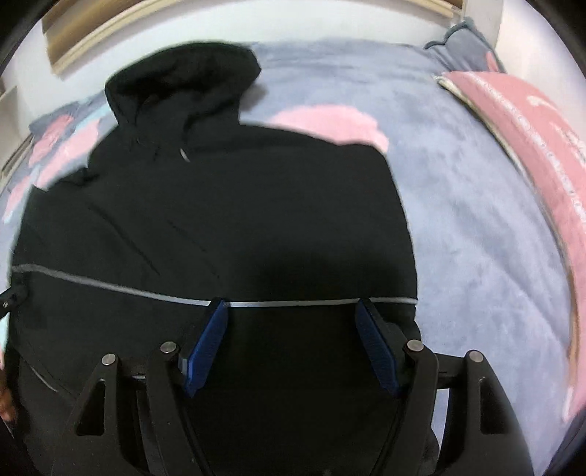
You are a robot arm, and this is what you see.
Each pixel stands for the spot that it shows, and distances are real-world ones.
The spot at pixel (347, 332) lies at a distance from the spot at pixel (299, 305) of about 3 centimetres.
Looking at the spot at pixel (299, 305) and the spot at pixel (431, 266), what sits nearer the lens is the spot at pixel (299, 305).
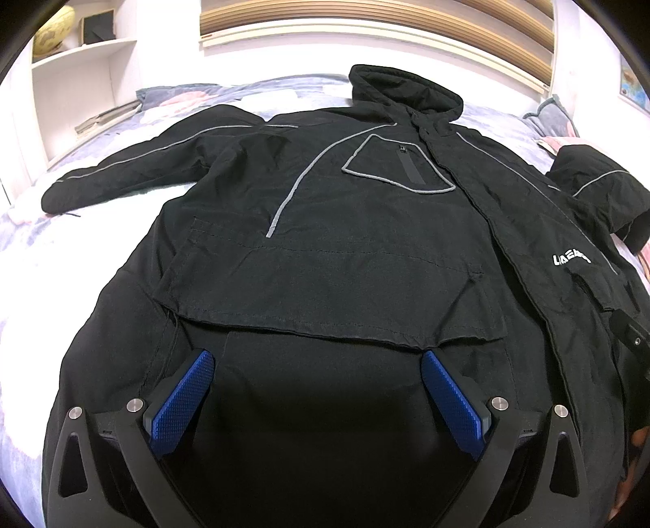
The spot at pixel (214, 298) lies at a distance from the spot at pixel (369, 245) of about 9 centimetres.
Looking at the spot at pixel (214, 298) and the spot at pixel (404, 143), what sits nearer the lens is the spot at pixel (214, 298).
